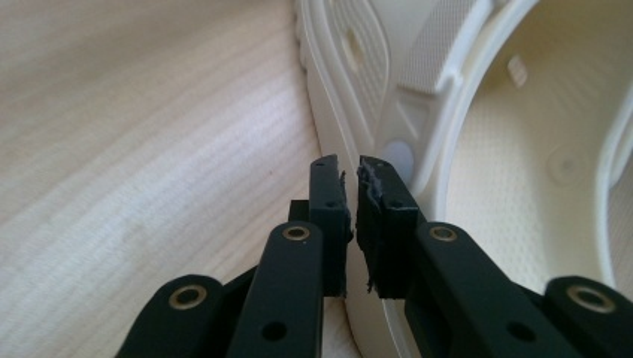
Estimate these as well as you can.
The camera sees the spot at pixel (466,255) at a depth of 0.066 m.
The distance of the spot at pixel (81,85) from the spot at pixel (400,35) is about 0.129 m.
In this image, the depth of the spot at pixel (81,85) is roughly 0.134 m.
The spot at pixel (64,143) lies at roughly 0.126 m from the camera.
